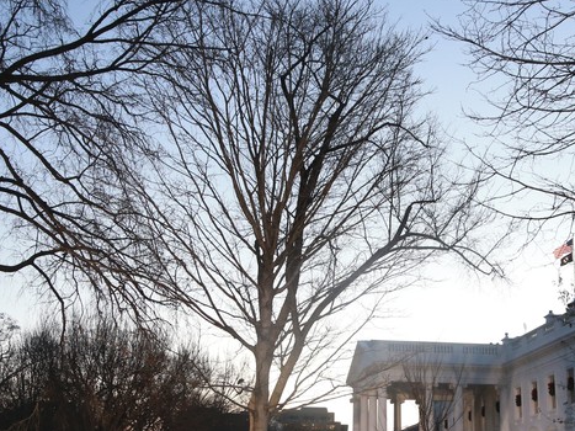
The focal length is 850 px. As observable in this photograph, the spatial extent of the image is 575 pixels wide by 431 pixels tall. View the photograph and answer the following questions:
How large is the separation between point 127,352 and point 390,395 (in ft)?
140

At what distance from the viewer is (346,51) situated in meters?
12.1

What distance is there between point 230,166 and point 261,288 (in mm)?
1653

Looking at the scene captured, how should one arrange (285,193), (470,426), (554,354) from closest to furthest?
(285,193), (554,354), (470,426)

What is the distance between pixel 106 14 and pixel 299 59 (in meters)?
2.63

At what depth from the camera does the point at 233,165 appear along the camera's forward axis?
11321 millimetres

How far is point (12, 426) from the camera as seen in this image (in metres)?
12.6

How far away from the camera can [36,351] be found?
4979 cm

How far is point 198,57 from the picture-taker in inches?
460

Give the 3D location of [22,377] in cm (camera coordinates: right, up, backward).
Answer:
(-1643, -1016, -5494)

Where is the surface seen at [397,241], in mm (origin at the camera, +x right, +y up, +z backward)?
(1646, -396, -12688)

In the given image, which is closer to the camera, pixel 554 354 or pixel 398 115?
pixel 398 115

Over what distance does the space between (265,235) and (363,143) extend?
7.18 feet

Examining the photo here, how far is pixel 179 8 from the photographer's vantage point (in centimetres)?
1162

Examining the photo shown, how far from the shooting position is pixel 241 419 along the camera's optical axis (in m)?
71.1

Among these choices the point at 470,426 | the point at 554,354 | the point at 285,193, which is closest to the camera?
the point at 285,193

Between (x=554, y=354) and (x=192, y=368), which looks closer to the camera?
(x=192, y=368)

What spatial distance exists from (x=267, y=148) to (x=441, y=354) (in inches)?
1944

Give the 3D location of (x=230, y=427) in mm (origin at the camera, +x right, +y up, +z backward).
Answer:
(-4555, -17235, -69285)

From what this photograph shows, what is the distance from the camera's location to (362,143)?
1216 centimetres

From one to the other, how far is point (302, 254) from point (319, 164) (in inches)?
50.5

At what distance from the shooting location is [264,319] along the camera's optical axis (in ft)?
35.4

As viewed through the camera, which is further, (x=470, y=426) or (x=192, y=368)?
(x=470, y=426)
